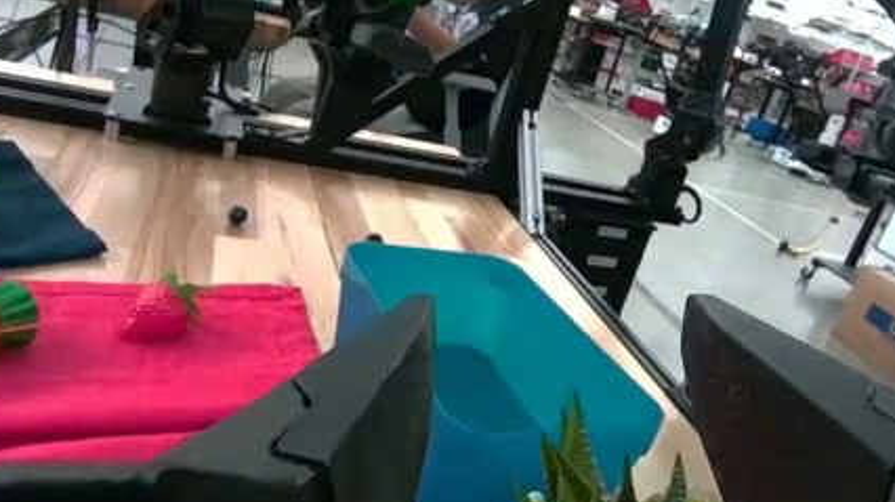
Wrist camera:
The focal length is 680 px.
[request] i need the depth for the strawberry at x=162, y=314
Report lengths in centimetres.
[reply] 38.8
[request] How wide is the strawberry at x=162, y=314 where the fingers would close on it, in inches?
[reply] 1.3
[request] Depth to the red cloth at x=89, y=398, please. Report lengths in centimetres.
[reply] 32.5
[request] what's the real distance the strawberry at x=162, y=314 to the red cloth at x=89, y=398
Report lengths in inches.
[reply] 2.8
